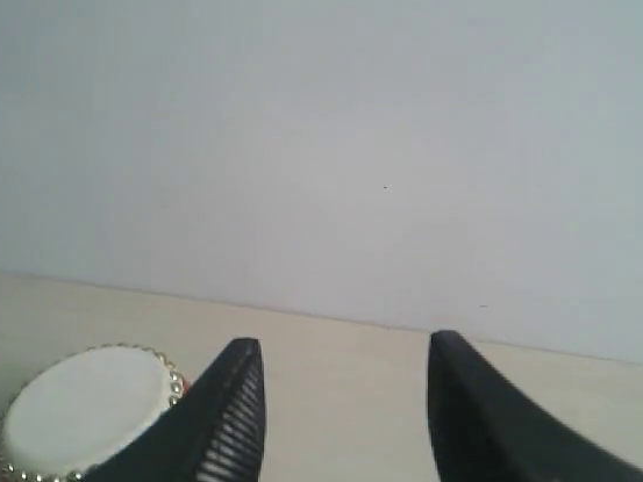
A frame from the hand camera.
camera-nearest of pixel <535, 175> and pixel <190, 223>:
Pixel <535, 175>
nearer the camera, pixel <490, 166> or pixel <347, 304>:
Pixel <490, 166>
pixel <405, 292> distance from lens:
58 centimeters
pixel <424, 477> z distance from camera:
46 centimeters
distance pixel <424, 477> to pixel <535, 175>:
26 centimeters
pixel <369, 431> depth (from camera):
50 centimeters
